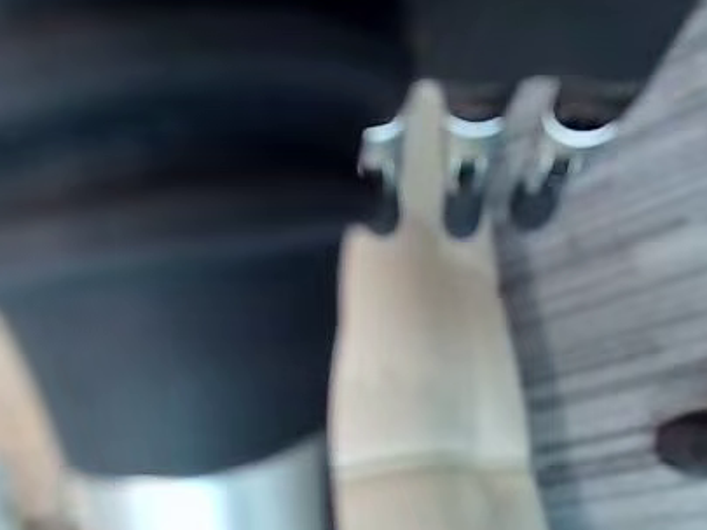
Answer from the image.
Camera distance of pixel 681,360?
Approximately 54.3 cm.
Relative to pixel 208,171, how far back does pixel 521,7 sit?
That's about 2.8 cm.
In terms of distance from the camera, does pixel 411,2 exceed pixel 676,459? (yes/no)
No
